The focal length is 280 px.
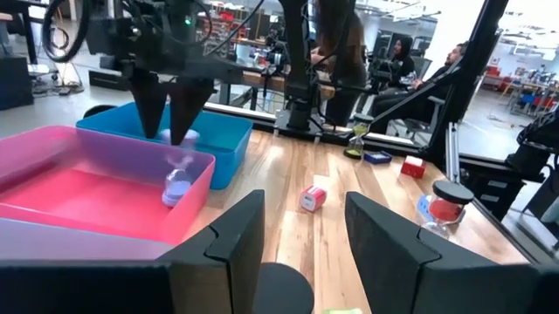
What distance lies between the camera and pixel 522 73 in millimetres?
3517

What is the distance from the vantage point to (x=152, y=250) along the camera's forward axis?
0.24m

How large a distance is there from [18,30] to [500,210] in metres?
4.70

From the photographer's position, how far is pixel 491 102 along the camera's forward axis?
3.73m

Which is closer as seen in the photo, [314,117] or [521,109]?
[314,117]

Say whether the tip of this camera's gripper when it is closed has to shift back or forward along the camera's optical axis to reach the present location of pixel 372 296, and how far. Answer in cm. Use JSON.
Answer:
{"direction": "back", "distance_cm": 2.6}

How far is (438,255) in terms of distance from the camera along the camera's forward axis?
0.06 m

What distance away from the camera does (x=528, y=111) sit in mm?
3559

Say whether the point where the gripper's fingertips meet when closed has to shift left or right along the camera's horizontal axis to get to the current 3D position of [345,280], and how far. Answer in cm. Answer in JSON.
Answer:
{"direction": "right", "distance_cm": 6.3}

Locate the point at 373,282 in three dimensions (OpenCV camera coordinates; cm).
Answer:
(2.7, 3.6, 8.2)

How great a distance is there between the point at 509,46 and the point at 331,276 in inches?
178.98

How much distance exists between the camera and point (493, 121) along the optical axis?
3655mm

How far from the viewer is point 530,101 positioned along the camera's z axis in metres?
3.52

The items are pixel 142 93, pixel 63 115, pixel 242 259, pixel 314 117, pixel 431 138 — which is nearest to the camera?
pixel 242 259

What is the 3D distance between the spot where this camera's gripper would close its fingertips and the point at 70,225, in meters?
0.24

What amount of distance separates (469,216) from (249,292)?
1.909 ft

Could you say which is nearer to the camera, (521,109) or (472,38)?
(472,38)

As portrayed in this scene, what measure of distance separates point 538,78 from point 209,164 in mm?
4549

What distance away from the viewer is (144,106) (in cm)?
34.1

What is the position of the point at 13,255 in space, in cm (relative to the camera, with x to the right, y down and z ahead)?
(-23.3, 8.4, 24.4)

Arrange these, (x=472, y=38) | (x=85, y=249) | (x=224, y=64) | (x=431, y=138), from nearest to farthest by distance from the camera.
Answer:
(x=85, y=249) < (x=224, y=64) < (x=472, y=38) < (x=431, y=138)

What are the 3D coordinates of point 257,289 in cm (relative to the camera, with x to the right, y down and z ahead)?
(-1.4, 7.7, 16.9)

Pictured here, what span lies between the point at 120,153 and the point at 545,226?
9.793 feet

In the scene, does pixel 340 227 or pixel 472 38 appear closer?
pixel 340 227

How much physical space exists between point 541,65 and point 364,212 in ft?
15.39

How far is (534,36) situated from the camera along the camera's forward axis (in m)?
3.35

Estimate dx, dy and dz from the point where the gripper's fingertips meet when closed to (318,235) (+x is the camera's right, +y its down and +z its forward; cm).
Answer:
(4.1, 8.6, 28.1)
